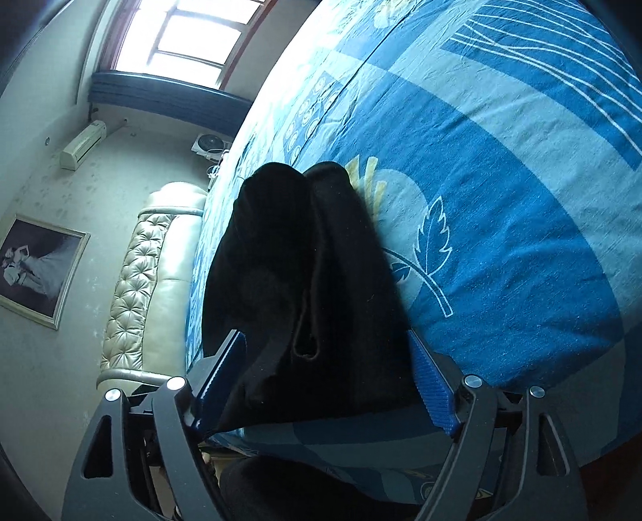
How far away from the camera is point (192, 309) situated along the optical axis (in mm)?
1148

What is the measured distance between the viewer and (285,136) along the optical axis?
370 mm

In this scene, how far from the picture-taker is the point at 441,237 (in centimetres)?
10.5

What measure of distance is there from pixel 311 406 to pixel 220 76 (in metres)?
3.327

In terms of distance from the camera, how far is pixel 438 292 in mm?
102

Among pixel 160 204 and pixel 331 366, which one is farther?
pixel 160 204

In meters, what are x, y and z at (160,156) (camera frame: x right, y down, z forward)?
(-1.865, -1.278, 2.122)

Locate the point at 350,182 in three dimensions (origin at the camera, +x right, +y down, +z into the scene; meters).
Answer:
(0.018, -0.060, 0.164)

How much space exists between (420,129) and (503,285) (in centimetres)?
10.3

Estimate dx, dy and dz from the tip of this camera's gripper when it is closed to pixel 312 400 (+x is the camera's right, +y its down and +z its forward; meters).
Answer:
(-0.009, 0.045, 0.008)

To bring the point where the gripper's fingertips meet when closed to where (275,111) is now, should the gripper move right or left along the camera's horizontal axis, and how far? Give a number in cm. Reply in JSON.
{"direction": "left", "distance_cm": 12.3}

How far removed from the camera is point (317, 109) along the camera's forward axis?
0.272 meters

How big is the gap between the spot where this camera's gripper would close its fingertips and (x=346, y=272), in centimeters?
3.6

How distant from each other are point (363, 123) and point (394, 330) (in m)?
0.164

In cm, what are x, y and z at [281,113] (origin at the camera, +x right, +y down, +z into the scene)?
(-9.6, -34.3, 45.9)

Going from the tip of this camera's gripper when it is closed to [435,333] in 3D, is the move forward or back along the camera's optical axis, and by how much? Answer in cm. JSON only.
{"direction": "back", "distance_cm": 3.0}

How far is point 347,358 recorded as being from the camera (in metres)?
0.121

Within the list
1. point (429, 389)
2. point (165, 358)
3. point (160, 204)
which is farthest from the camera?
point (160, 204)

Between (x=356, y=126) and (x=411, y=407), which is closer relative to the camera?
(x=411, y=407)

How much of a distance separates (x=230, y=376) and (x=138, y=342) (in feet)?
4.616

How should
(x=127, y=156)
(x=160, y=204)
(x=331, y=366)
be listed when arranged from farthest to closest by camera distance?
(x=127, y=156)
(x=160, y=204)
(x=331, y=366)

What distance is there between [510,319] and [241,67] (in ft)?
10.725

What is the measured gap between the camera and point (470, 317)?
0.283ft

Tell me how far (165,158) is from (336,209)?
9.697 feet

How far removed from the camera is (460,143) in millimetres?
100

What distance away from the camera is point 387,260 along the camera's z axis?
13.3 cm

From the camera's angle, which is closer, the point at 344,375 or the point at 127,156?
the point at 344,375
